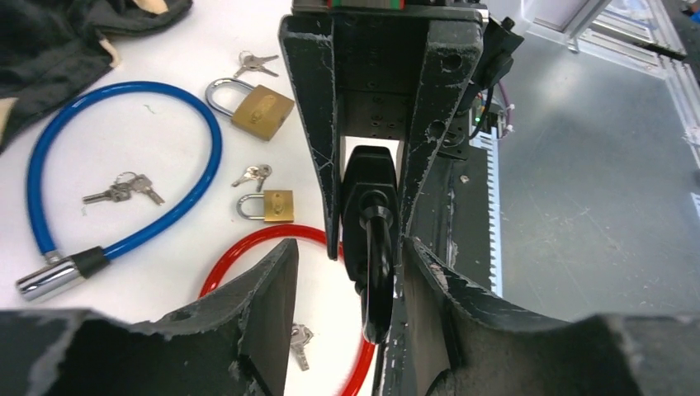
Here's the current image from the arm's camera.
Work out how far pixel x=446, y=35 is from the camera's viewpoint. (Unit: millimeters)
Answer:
132
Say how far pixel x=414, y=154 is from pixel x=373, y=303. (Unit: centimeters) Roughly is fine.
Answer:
8
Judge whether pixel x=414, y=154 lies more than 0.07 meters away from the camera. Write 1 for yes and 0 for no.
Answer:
1
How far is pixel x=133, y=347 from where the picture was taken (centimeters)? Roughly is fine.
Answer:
4
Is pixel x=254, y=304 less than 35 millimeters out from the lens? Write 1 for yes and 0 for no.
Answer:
0
